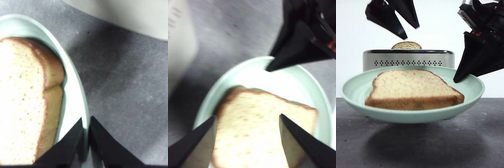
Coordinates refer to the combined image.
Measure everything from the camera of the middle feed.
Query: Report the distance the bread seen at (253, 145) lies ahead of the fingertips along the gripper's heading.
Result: around 0.043 meters
